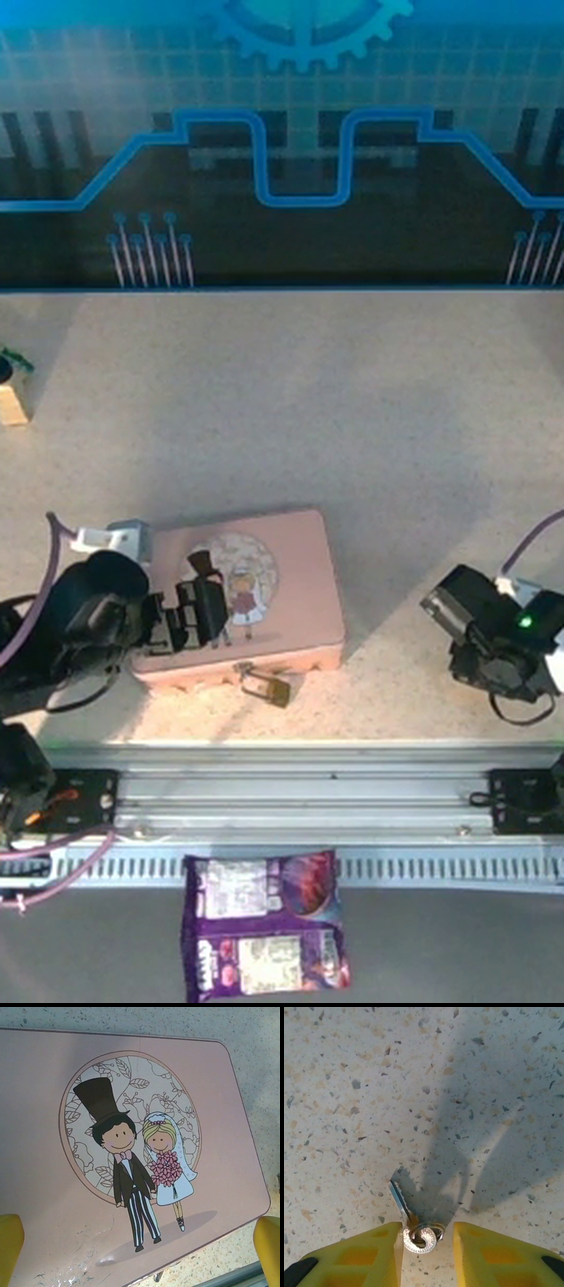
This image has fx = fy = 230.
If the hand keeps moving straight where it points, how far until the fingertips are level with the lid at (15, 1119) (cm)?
~5.8 centimetres
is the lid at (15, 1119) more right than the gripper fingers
nope
